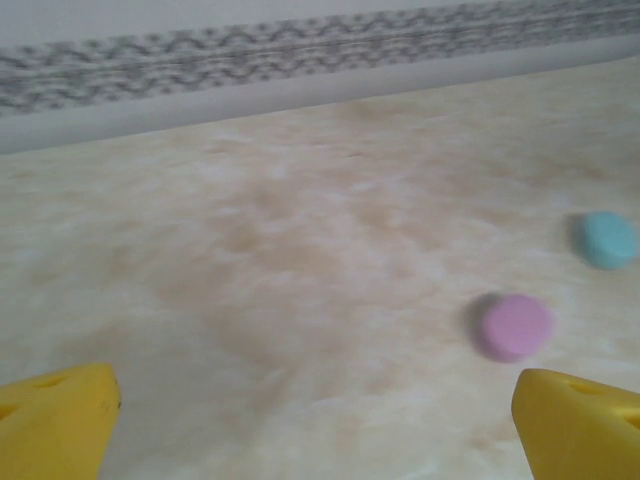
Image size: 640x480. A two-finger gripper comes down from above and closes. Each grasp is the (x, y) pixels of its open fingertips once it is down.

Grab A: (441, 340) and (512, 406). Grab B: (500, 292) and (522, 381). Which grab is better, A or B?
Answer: B

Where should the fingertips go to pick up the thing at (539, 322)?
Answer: [[475, 306], [546, 362]]

